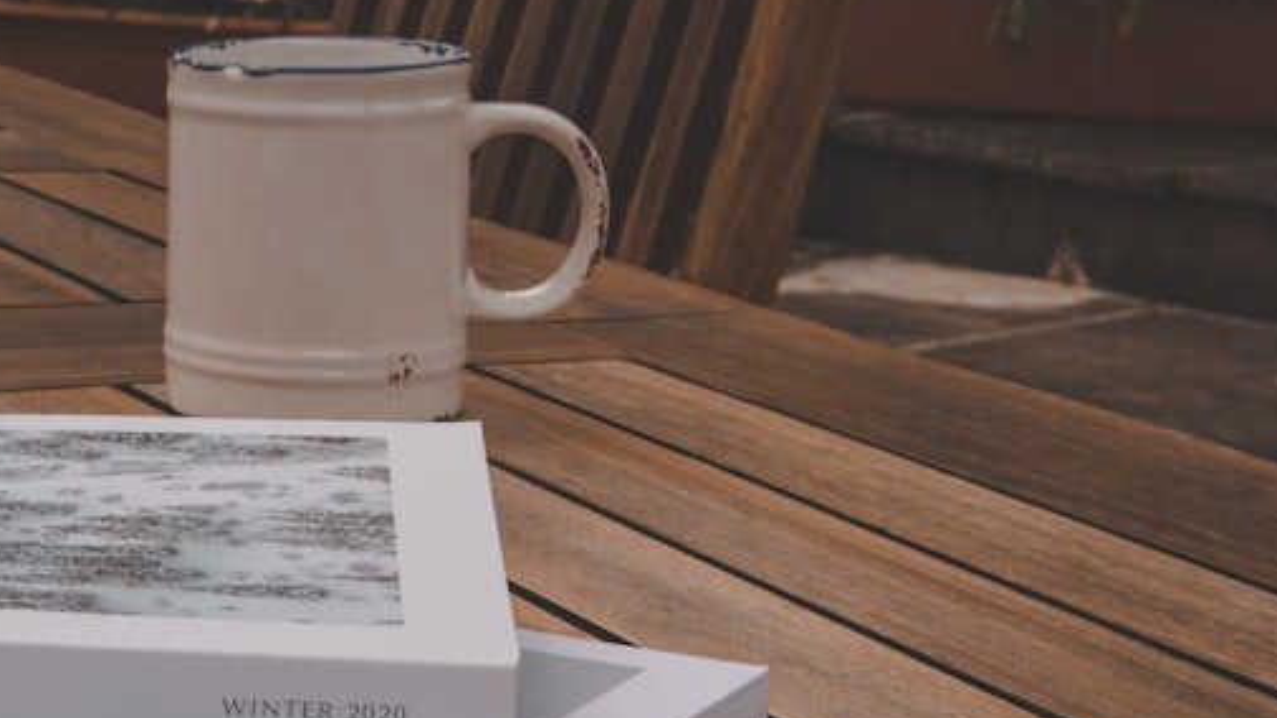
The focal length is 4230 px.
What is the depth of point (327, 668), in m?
0.760
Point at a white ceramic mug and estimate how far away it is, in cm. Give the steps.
Location: (340, 228)
Endpoints: (168, 395), (471, 97)
Apparent size = √((471 − 168)² + (395 − 97)²) = 425 px
Actual size ≈ 9.9 cm
Depth = focal length × actual size ÷ apparent size = 4230 × 9.9 ÷ 425 = 98.5 cm
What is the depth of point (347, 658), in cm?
76.0
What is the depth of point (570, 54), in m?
1.550
